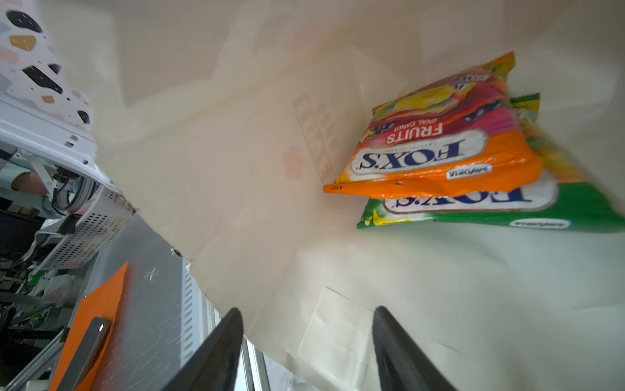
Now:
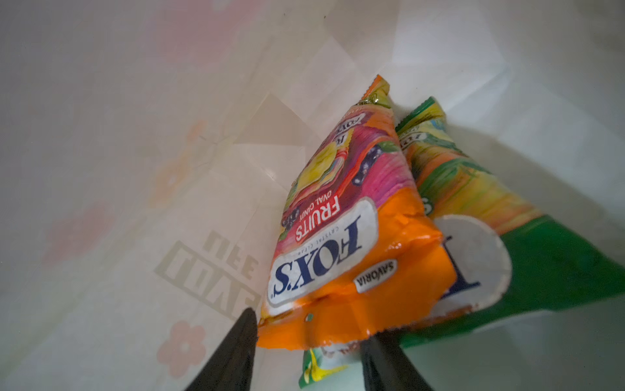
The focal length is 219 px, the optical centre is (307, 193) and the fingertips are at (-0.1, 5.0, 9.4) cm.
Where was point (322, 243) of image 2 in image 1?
[416, 150]
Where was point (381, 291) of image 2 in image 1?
[469, 181]
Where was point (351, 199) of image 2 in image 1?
[457, 129]
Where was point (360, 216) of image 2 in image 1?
[465, 139]
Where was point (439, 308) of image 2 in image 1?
[498, 205]
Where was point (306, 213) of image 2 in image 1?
[404, 127]
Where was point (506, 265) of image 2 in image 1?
[554, 196]
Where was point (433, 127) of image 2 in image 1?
[528, 116]
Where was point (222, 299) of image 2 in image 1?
[315, 153]
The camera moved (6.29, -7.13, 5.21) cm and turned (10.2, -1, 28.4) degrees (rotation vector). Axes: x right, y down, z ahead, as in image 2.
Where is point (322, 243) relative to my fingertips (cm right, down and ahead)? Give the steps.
Same point in image 1: (416, 150)
Lens distortion: small
Without the rotation = (416, 150) rotated by (-10.2, 1, -28.4) degrees = (393, 142)
Disparity in y = 142 − 243 = -101 px
Pixels from centre = 142 − 193 = -51 px
Depth = (focal length × move down − pixels from centre × move ahead) ÷ disparity = (219 × (-7.13) − (-51) × 5.21) ÷ (-101) = (-1561.47 − (-265.71)) ÷ (-101) = -1295.76 ÷ (-101) = 12.8 cm
Right of the camera ≈ 0.9 cm
Down from the camera ≈ 2.7 cm
From the fingertips = (right, down, depth) − fingertips = (0.9, 2.7, 12.8) − (-0.1, 5.0, 9.4) = (1.0, -2.3, 3.4) cm
Between the fingers? no
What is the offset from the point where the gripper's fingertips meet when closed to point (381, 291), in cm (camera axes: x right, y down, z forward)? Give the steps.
Same point in image 1: (469, 181)
Lens distortion: small
Without the rotation = (469, 181) rotated by (-10.2, 1, -28.4) degrees = (455, 143)
Disparity in y = 143 − 291 = -148 px
Pixels from centre = 143 − 193 = -50 px
Depth = (focal length × move down − pixels from centre × move ahead) ÷ disparity = (219 × (-7.13) − (-50) × 5.21) ÷ (-148) = (-1561.47 − (-260.5)) ÷ (-148) = -1300.97 ÷ (-148) = 8.8 cm
Right of the camera ≈ 3.0 cm
Down from the camera ≈ 3.7 cm
From the fingertips = (right, down, depth) − fingertips = (3.0, 3.7, 8.8) − (-0.1, 5.0, 9.4) = (3.1, -1.3, -0.6) cm
Between the fingers? maybe
